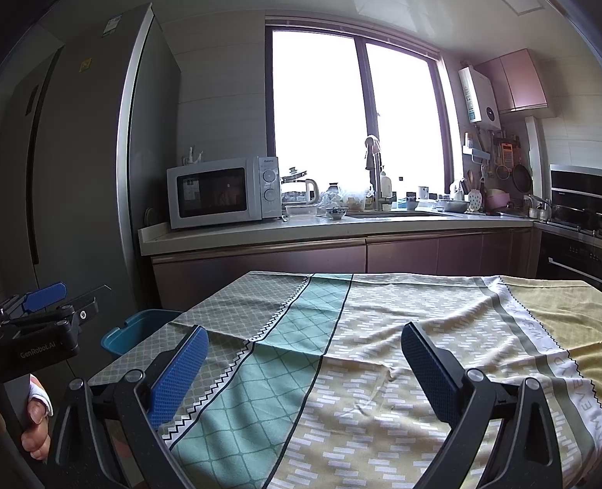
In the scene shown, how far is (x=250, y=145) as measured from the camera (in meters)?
1.194

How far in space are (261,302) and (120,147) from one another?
63.1cm

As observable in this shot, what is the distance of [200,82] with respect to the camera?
1.052 meters

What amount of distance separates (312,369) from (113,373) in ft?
0.806

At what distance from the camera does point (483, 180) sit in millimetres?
1465

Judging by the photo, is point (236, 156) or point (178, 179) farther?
point (236, 156)

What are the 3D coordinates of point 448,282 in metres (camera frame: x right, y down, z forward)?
(0.302, 0.072, 0.415)

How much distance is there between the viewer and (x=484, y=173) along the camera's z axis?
1454 millimetres

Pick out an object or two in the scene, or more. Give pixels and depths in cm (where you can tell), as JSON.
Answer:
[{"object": "tall refrigerator", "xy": [89, 167]}, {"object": "bright window", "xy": [356, 109]}, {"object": "white microwave", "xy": [224, 192], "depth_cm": 85.4}, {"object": "patterned tablecloth", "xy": [341, 380], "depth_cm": 20.7}, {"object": "counter", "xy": [263, 233], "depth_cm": 71.6}]

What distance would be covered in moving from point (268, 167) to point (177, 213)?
0.396 metres

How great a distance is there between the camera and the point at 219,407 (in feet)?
0.558

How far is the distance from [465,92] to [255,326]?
89.91 inches

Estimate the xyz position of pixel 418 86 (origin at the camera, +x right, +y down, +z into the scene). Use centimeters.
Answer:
(94.1, -130.5, 144.8)

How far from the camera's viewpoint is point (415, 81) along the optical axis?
1.433 meters

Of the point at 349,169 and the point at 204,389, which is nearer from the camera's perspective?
the point at 204,389

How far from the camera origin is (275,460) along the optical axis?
0.388 ft

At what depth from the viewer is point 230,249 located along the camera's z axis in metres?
0.708

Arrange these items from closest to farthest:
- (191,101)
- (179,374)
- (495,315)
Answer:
(179,374), (495,315), (191,101)
